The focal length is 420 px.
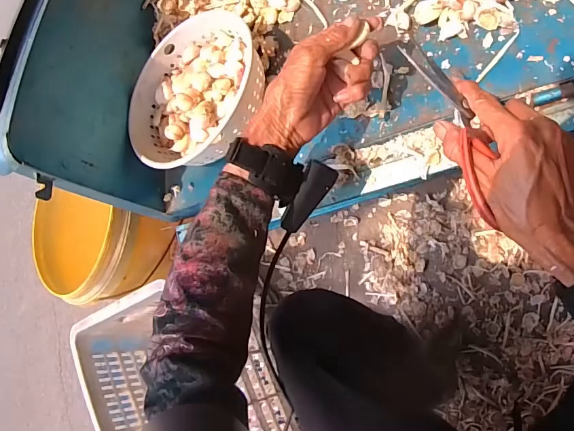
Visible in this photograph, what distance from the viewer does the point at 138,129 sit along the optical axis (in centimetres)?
53.2

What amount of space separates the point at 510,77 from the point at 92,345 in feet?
2.733

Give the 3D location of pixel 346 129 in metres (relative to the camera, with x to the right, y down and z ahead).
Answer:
(0.063, -0.092, 0.440)

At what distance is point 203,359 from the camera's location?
30.4 cm

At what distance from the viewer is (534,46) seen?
1.130ft

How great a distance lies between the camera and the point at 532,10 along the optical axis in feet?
1.150

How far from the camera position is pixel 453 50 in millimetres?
396

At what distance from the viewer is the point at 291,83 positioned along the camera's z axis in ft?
1.102

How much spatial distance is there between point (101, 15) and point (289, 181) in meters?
0.397

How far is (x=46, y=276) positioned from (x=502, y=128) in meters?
0.829

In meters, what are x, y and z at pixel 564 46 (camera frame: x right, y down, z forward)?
(0.274, -0.169, 0.327)

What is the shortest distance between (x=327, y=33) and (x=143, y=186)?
32.7cm

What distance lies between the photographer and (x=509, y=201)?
9.68 inches

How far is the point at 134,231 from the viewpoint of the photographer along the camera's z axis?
669mm

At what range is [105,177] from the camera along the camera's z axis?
0.486 m

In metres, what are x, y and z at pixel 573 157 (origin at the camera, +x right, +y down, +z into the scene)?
(0.193, -0.036, 0.234)
